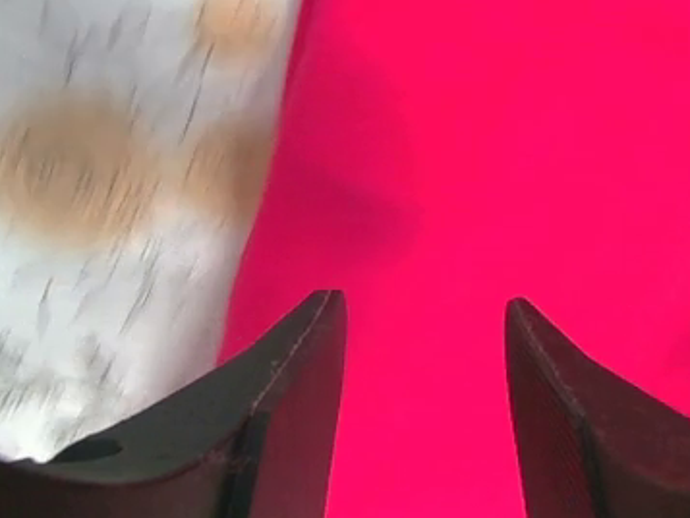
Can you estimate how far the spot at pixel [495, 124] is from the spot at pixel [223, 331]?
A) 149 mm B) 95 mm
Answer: B) 95 mm
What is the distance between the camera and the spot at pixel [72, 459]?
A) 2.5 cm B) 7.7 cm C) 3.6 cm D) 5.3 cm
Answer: B) 7.7 cm
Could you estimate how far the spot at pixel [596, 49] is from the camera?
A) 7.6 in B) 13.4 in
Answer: A) 7.6 in
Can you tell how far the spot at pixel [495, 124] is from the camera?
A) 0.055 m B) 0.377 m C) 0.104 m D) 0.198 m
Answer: D) 0.198 m
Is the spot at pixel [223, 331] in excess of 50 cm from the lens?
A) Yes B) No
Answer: B) No
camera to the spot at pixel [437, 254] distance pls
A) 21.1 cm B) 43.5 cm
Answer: A) 21.1 cm
